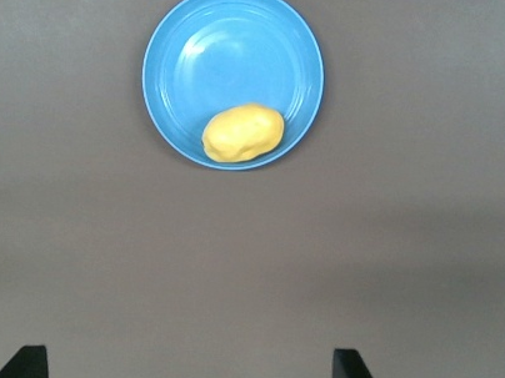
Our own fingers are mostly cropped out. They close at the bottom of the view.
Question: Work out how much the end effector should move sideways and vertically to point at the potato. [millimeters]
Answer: right 33 millimeters / up 74 millimeters

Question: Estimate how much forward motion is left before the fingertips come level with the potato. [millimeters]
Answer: ~362 millimeters

